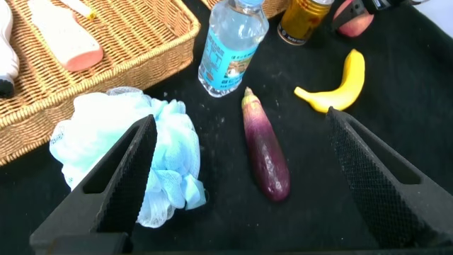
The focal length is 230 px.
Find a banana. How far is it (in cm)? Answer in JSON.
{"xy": [338, 98], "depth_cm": 37.2}
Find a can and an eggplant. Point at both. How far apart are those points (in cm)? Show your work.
Can: pixel (306, 13), depth ~ 38.5 cm
Eggplant: pixel (271, 173), depth ~ 28.2 cm
Offset across the image ~ 26.3 cm
Depth offset = 38.5 - 28.2 = 10.3 cm
Total distance = sqrt(offset across the image**2 + depth offset**2) = sqrt(26.3**2 + 10.3**2) = 28.2 cm
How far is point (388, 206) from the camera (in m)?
0.077
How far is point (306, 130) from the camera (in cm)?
36.1
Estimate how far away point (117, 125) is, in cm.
18.2
